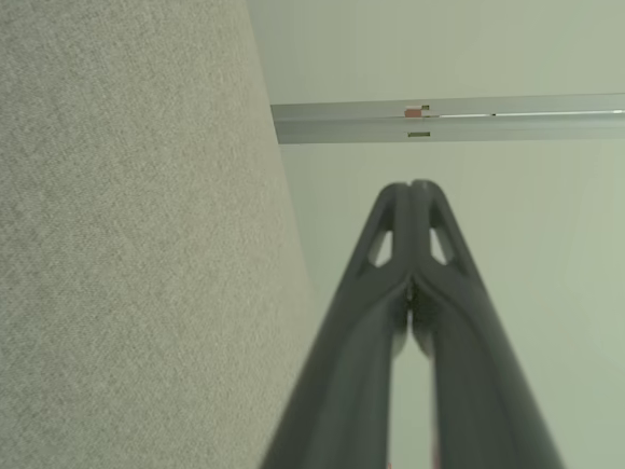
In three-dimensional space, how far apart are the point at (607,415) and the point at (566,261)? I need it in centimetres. 42.0 cm
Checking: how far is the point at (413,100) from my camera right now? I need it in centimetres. Around 74.9 cm.
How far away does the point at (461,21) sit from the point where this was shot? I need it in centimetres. Looks like 65.7 cm.
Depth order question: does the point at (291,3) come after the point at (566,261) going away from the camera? Nope
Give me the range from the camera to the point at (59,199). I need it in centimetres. It's about 22.0 cm away.
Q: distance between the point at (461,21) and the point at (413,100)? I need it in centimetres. 13.7 cm or so.
